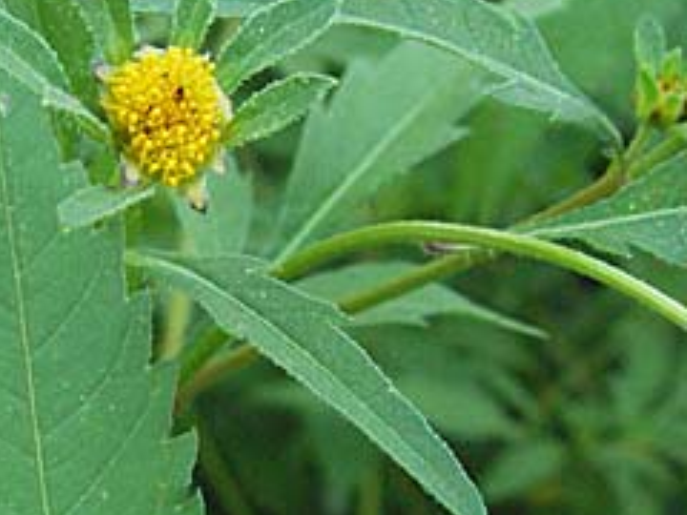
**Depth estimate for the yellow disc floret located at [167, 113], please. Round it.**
28 centimeters

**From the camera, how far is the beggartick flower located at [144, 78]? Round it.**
28 centimeters

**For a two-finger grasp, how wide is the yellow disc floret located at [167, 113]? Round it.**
1 centimeter

